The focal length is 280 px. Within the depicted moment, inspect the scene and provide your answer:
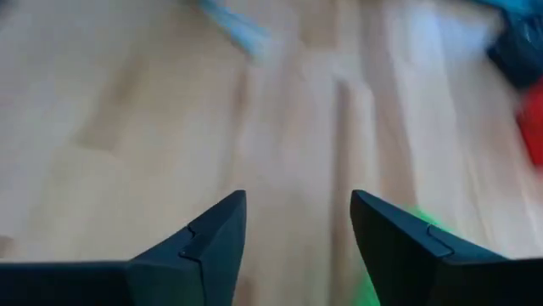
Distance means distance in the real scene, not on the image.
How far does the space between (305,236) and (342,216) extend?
0.038m

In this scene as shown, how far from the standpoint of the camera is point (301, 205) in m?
0.227

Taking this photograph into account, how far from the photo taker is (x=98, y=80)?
0.743 feet

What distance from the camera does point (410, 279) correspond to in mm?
67

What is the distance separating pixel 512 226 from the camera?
27.2 cm

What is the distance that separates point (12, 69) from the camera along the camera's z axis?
0.213 m

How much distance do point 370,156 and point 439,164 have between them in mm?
79

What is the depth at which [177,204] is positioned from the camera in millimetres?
204

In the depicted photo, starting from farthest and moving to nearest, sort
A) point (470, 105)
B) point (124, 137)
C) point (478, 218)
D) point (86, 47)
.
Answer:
point (470, 105) → point (478, 218) → point (86, 47) → point (124, 137)

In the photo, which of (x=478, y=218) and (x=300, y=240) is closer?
(x=300, y=240)

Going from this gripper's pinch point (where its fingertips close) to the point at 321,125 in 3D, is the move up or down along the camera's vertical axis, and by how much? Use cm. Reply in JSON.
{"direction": "up", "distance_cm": 4.6}

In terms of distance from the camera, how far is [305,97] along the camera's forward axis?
0.890 feet

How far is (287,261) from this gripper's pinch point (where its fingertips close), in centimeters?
11.7

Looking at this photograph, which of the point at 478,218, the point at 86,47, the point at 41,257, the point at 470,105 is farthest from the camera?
the point at 470,105

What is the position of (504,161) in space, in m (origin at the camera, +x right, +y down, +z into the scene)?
(0.255, 0.008, 0.303)

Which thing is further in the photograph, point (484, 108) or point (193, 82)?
point (484, 108)

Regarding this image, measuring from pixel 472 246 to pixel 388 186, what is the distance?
0.658 feet

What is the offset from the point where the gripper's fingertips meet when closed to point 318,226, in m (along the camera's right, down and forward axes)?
(0.024, 0.041, 0.115)

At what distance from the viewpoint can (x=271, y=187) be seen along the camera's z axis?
0.227m

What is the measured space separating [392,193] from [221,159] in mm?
157

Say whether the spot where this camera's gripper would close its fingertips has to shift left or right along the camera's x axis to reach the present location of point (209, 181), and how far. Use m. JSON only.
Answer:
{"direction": "left", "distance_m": 0.063}

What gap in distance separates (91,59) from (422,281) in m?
0.278

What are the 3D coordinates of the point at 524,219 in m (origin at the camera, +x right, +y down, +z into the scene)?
(0.254, 0.067, 0.278)

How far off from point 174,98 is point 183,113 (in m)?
0.017

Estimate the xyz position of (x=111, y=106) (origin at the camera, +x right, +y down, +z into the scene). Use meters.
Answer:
(-0.133, -0.038, 0.221)

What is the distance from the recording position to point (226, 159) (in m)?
0.227

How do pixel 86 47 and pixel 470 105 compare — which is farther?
pixel 470 105
